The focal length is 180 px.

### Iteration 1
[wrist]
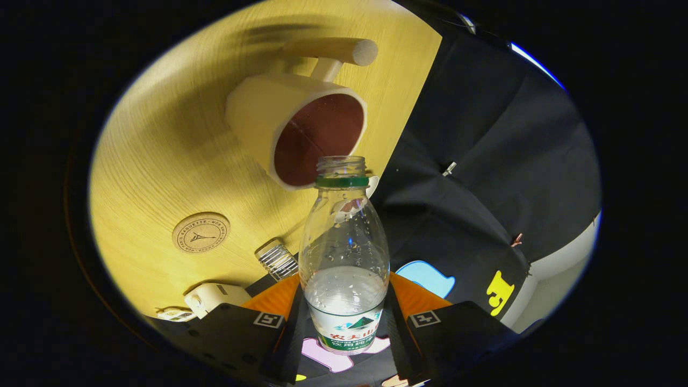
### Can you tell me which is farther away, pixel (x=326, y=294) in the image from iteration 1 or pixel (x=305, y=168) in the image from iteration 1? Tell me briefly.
Looks like pixel (x=305, y=168) in the image from iteration 1.

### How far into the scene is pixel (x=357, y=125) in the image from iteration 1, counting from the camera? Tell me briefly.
Maybe 12.4cm.


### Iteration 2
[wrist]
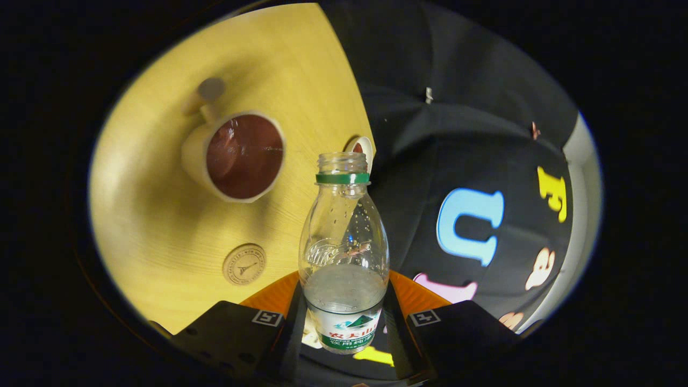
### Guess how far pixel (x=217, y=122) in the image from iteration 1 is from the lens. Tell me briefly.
The camera is 11.6cm from pixel (x=217, y=122) in the image from iteration 1.

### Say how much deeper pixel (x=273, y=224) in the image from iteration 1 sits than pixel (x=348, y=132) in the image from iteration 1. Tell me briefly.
Looks like 22.2cm.


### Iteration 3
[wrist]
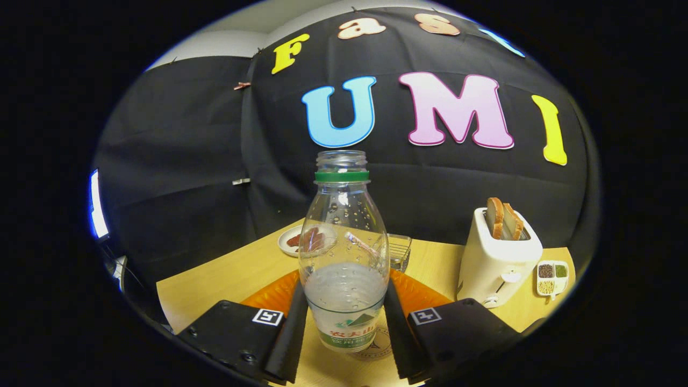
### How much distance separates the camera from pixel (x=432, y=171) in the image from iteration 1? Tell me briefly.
It's roughly 92.0cm from the lens.


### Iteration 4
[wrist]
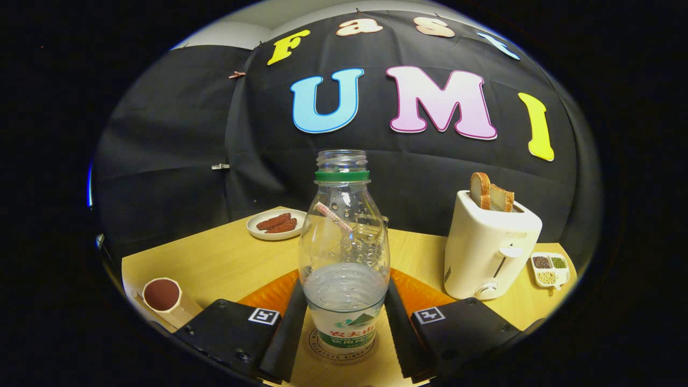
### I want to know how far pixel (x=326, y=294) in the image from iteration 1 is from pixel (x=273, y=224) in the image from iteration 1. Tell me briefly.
30.0cm

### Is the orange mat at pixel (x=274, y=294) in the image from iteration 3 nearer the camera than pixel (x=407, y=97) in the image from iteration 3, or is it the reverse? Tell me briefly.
That would be the orange mat at pixel (x=274, y=294) in the image from iteration 3.


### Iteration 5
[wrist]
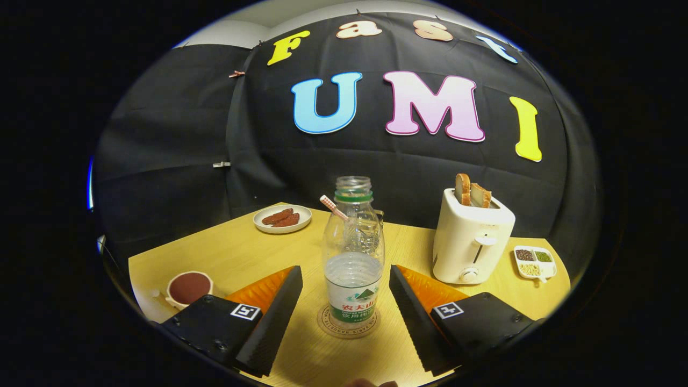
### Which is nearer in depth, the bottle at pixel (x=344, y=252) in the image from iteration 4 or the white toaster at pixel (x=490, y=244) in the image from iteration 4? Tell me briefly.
I'd say the bottle.

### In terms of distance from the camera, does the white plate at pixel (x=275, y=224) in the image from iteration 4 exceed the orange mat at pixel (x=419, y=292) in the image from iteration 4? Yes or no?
Yes.

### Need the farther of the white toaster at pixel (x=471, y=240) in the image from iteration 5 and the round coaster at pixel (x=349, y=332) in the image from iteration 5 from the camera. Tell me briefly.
That would be the white toaster.

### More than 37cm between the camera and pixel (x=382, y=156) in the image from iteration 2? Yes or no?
Yes.

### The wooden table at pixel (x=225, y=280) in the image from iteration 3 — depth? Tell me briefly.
It's roughly 37.0cm from the lens.

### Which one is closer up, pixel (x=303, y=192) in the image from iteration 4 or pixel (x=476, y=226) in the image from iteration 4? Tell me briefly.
Pixel (x=476, y=226) in the image from iteration 4 is closer to the camera.

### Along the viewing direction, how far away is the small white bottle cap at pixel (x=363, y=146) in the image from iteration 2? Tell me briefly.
The depth is 56.2cm.

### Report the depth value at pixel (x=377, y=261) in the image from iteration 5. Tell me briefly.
About 13.8cm.

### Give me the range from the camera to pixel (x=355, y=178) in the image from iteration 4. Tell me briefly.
Around 9.4cm.

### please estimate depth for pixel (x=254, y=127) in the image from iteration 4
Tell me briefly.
It's about 76.2cm away.

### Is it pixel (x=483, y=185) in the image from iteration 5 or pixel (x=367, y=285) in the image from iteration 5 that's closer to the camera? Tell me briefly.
Pixel (x=367, y=285) in the image from iteration 5 sits closer.

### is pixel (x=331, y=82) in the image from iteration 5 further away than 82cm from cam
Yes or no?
No.

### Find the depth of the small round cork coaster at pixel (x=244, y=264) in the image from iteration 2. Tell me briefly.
It's about 24.8cm away.

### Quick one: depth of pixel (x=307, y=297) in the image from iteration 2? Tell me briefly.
The camera is 10.0cm from pixel (x=307, y=297) in the image from iteration 2.

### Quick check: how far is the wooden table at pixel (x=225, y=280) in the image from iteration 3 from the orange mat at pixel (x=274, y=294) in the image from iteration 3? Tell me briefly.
Looks like 45.9cm.

